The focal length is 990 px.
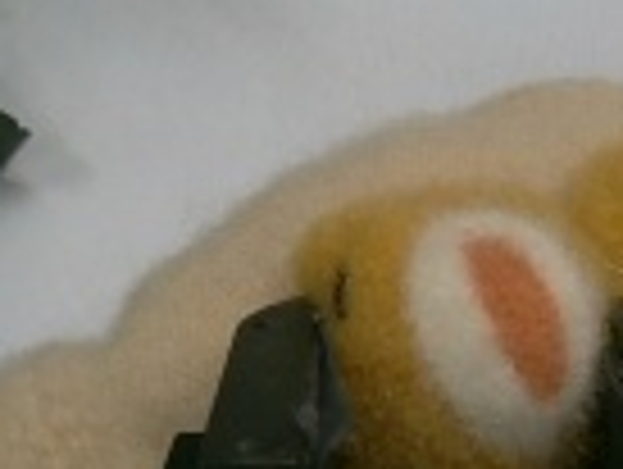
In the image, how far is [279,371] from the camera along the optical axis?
9.2 centimetres

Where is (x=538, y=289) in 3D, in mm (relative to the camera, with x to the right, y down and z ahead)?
(23, 6, 100)

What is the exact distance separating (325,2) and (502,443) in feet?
0.64

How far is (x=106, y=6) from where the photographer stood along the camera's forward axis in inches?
10.92

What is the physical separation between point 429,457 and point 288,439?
0.02 meters

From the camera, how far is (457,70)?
9.84 inches

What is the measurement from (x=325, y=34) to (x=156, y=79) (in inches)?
1.77

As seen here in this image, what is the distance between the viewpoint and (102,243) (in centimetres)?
22.8

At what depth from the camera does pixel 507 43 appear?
25.4 centimetres

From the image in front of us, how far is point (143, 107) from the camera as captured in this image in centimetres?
25.3

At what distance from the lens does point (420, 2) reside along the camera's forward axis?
0.27 metres

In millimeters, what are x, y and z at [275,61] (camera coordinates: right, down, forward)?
(-9, -44, 259)

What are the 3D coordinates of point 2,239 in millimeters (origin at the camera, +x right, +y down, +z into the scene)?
(-70, 1, 232)

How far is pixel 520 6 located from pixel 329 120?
0.203 feet

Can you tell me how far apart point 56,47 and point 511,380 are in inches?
8.09

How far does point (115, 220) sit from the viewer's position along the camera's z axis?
23.2 cm

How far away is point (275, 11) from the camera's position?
26.9cm
